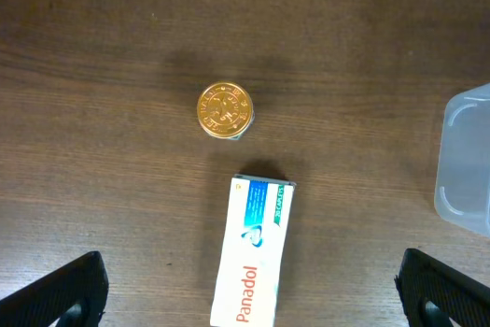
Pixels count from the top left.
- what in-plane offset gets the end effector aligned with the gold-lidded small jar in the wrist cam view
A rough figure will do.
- Left 21 mm and up 10 mm
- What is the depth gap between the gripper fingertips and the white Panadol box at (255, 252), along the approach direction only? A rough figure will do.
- About 106 mm
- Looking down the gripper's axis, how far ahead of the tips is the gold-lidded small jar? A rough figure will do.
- About 136 mm
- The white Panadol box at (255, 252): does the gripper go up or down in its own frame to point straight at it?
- Down
